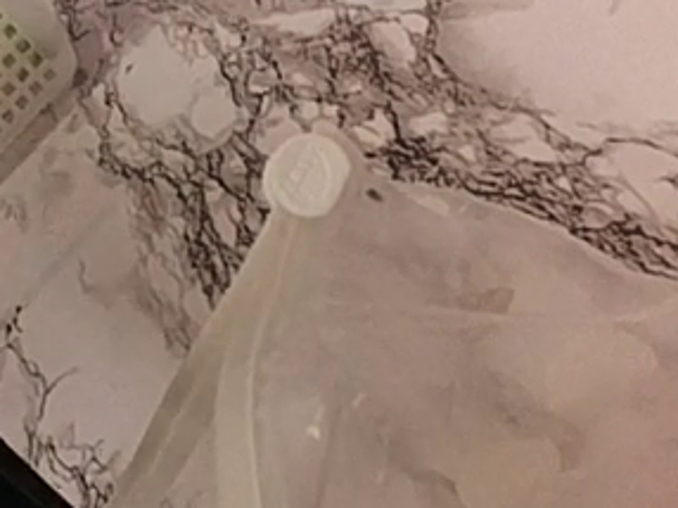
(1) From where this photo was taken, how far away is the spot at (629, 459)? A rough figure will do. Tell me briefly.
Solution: It's about 23 centimetres away.
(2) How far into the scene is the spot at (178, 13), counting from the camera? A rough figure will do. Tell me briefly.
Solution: I'd say 43 centimetres.
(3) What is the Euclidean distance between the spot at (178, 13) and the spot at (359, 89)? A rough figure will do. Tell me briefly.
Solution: About 14 centimetres apart.
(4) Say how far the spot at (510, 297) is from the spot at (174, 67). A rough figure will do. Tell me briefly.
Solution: 23 centimetres or so.
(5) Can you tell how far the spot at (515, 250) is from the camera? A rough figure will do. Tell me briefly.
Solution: 28 centimetres.
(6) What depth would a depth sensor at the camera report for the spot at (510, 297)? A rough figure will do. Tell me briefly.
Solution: The camera is 28 centimetres from the spot at (510, 297).
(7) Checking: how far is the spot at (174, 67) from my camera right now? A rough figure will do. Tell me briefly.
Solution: The camera is 41 centimetres from the spot at (174, 67).
